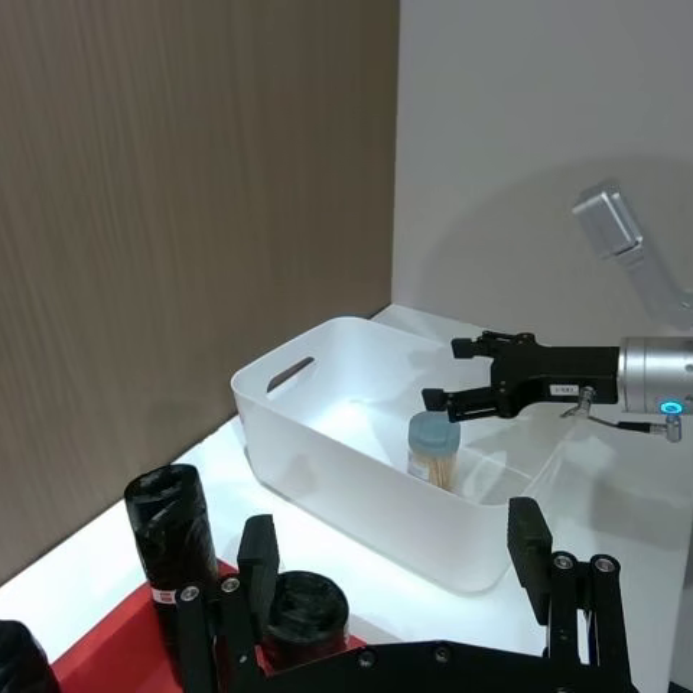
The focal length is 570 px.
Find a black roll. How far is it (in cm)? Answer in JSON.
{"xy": [166, 501], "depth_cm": 34.6}
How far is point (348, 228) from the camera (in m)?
0.808
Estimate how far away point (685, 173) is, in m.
0.671
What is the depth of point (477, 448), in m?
0.629
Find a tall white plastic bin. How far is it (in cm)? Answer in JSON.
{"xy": [410, 523], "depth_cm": 45.9}
